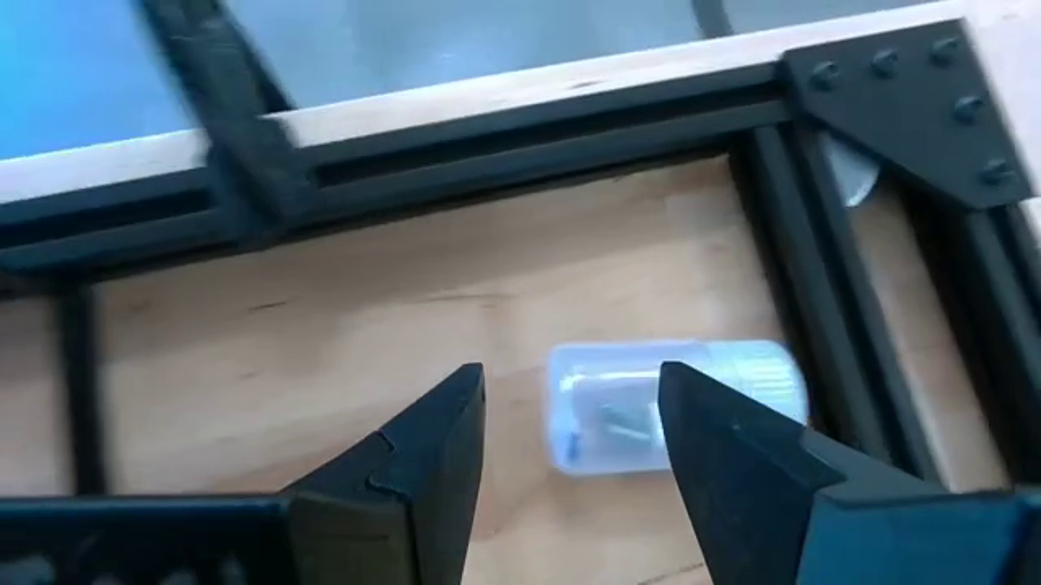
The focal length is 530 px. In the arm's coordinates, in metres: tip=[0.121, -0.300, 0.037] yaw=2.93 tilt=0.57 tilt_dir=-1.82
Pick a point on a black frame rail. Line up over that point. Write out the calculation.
Black frame rail: pixel (887, 88)
Going straight down, the gripper lands at: (568, 388)
Offset right in the picture: about 0.098 m
Offset up in the picture: about 0.090 m
Picture right, in the arm's axes = (cos(yaw), sin(yaw)) = (cos(2.93), sin(2.93)) = (-0.978, 0.210)
Picture up, in the arm's axes = (-sin(yaw), cos(yaw)) = (-0.210, -0.978)
Move = offset right * picture right + offset up * picture up = 0.098 * (-0.978, 0.210) + 0.090 * (-0.210, -0.978) = (-0.115, -0.067) m
Target = tip + move = (0.121, -0.300) + (-0.115, -0.067) = (0.006, -0.367) m
Length of the move = sqrt((-0.115)^2 + (-0.067)^2) = 0.133 m
Lined up before the move (within 0.02 m)? 0.133 >= 0.02, so no
